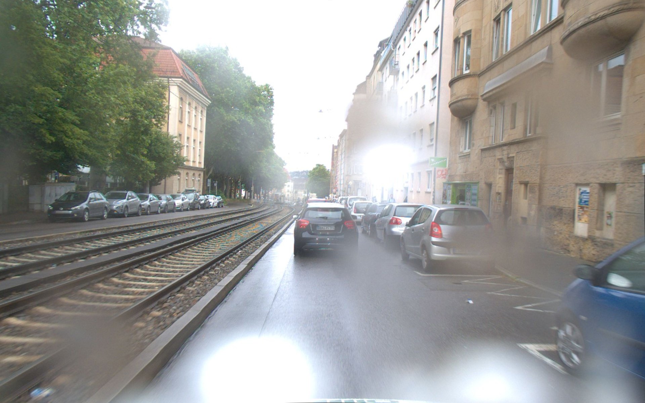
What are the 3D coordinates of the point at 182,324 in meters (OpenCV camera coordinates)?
(-1.63, 1.35, 6.09)

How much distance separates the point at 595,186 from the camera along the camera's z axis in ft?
44.1

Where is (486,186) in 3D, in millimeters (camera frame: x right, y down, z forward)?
(6355, -455, 21676)

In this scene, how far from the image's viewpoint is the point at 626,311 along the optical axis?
4.22 m

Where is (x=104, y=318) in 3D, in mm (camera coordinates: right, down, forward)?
(-2865, 1475, 6969)

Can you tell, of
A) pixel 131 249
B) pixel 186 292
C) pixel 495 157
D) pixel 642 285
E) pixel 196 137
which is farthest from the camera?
pixel 196 137

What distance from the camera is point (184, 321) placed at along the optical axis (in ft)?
19.8

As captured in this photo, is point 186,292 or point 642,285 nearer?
point 642,285

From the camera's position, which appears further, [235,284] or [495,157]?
[495,157]

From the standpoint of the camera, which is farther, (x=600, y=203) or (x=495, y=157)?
(x=495, y=157)

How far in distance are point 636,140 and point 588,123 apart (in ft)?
7.98

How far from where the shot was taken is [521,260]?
526 inches

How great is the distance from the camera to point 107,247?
51.4 ft

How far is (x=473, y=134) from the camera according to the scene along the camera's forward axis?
24.3 meters

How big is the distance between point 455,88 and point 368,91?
5161 centimetres

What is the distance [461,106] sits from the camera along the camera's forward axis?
969 inches

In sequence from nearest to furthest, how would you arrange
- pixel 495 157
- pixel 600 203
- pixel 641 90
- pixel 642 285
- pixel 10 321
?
1. pixel 642 285
2. pixel 10 321
3. pixel 641 90
4. pixel 600 203
5. pixel 495 157

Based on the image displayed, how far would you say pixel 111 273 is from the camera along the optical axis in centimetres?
993

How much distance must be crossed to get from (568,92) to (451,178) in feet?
40.8

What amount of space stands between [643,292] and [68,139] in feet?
79.9

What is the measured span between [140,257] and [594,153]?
11.6m

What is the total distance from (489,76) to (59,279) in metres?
18.5

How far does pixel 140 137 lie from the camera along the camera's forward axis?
44140 mm
